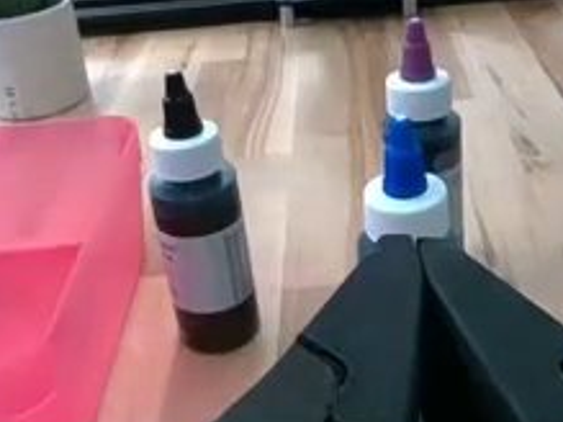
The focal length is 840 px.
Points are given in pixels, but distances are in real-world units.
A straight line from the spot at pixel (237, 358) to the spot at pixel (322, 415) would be thirty centimetres long.
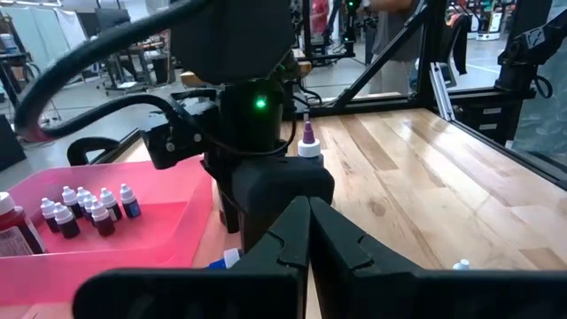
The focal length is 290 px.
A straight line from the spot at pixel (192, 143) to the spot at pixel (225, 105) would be four centimetres long.
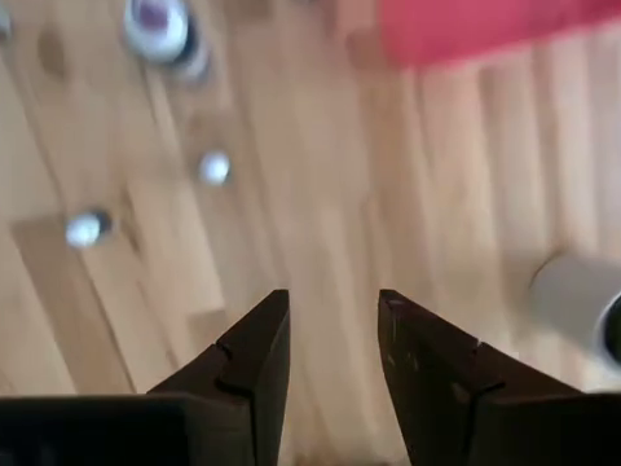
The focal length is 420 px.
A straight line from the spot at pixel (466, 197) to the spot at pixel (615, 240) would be fourteen centimetres long.
